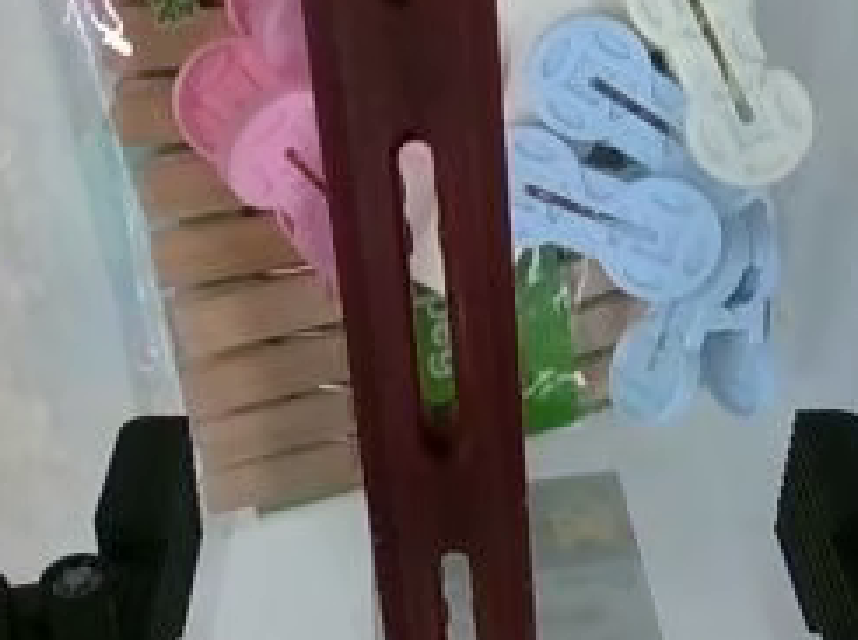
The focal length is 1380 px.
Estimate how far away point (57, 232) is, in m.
0.320
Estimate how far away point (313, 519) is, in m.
0.318
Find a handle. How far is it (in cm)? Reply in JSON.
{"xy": [376, 54], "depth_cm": 13.1}
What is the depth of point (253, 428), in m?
0.304
